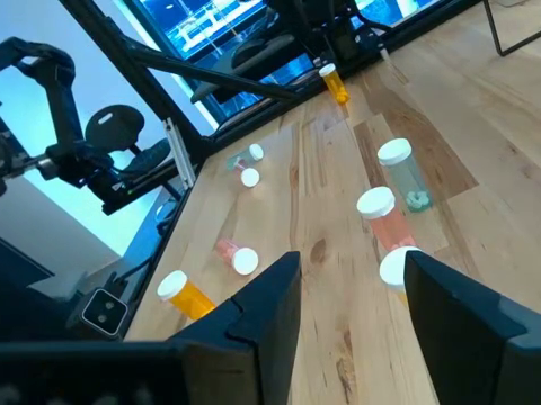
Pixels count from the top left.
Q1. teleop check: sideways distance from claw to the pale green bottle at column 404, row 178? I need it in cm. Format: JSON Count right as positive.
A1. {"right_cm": 5.3}

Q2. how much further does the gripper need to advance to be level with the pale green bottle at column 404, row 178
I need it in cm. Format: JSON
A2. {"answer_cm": 18.7}

